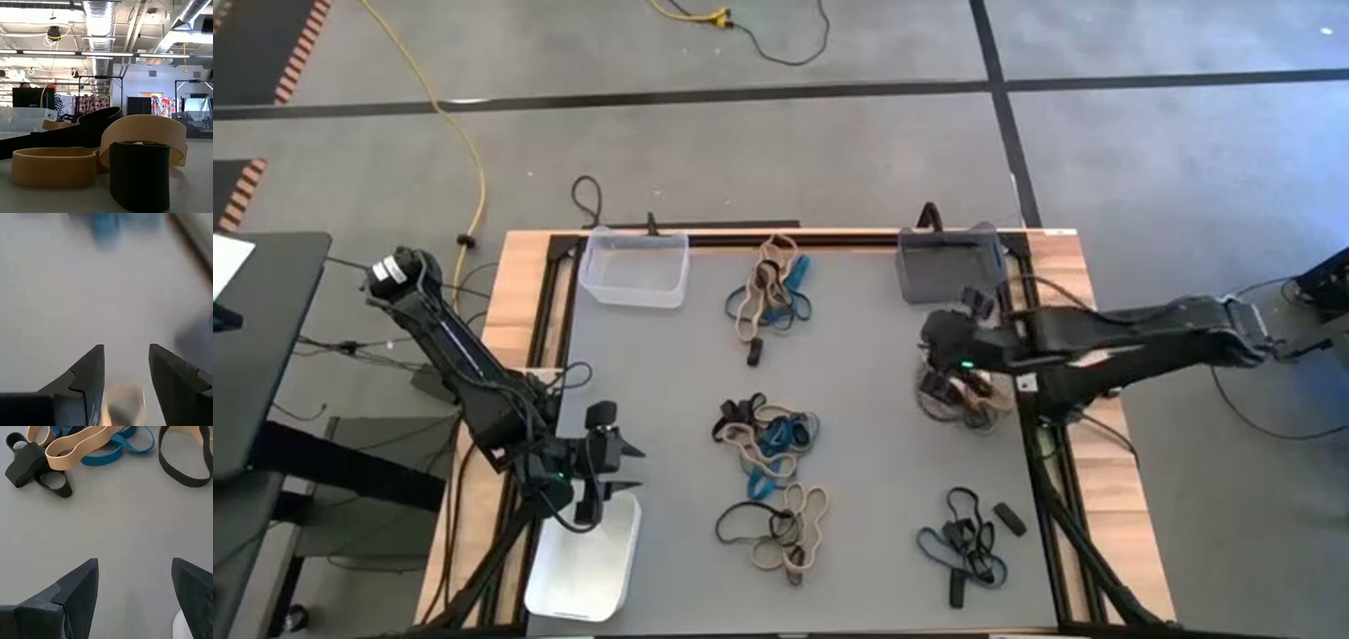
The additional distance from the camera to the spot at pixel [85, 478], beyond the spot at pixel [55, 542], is 3.3 centimetres.
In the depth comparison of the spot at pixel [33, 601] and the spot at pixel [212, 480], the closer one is the spot at pixel [33, 601].
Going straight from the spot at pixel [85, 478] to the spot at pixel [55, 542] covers 8.7 centimetres.
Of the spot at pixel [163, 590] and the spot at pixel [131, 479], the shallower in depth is the spot at pixel [163, 590].
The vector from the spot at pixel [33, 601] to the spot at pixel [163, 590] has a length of 13.9 centimetres.
